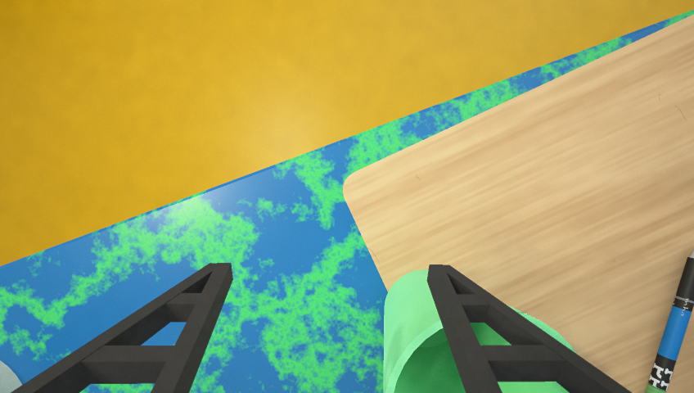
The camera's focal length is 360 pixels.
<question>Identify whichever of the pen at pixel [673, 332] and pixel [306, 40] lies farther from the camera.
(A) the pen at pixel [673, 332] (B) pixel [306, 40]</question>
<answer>(B)</answer>
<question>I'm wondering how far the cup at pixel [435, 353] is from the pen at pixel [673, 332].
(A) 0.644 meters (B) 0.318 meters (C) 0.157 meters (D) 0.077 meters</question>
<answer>(C)</answer>
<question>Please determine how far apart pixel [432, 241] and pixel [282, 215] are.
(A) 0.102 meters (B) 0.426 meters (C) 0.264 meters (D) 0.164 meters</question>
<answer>(A)</answer>
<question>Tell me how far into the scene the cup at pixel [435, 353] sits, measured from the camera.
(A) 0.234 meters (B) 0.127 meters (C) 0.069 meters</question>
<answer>(A)</answer>
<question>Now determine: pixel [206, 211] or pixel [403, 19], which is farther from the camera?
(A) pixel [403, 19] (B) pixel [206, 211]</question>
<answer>(A)</answer>
